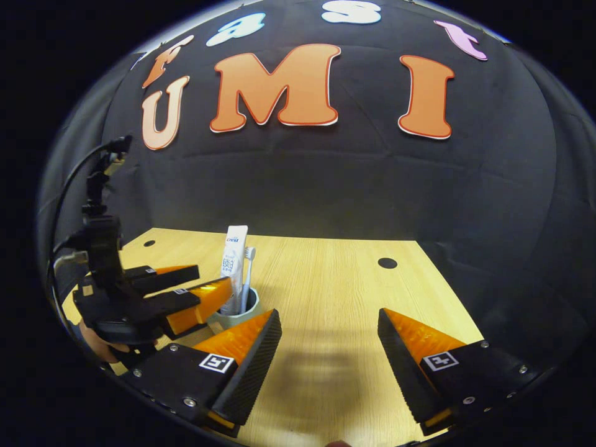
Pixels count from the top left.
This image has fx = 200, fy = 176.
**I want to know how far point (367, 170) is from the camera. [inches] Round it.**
Approx. 18 inches.

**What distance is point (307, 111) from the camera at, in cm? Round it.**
Approx. 41 centimetres.

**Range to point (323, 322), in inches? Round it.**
Approx. 12 inches.

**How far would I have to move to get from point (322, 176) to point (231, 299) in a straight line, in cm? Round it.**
Approx. 39 centimetres.

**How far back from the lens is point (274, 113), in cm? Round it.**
Approx. 43 centimetres.

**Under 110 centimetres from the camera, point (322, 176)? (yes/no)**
Yes.

